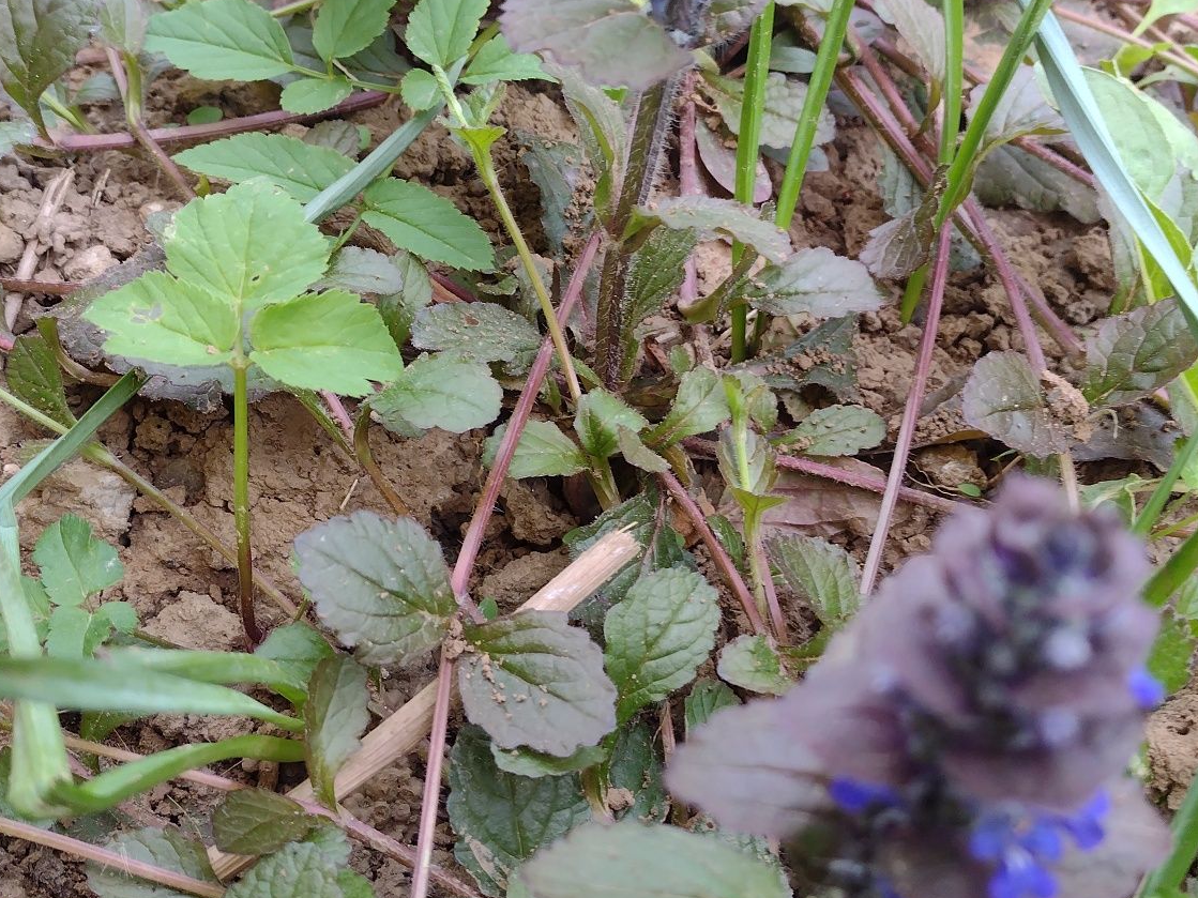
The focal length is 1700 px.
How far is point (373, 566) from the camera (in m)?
0.219
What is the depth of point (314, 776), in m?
0.216
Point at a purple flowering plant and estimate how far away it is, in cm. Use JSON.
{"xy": [943, 785], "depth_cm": 15.1}
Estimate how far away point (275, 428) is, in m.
0.264
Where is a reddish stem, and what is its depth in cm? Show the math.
Position in the image: (515, 425)
Edges: (455, 592), (592, 232)
Span in pixels = sqrt((592 - 455)^2 + (592 - 232)^2) = 385 px
Physical span: about 5.5 cm
Distance from the camera = focal length * physical span / span in pixels = 1700 * 5.5 / 385 = 24.3 cm
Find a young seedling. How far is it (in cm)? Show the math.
Position in the image: (247, 320)
Edges: (222, 196), (256, 637)
Span in pixels = sqrt((256 - 222)^2 + (637 - 196)^2) = 442 px
Physical span: about 5.8 cm
Distance from the camera = focal length * physical span / span in pixels = 1700 * 5.8 / 442 = 22.3 cm
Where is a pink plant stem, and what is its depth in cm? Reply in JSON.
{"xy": [449, 663], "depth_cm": 22.5}
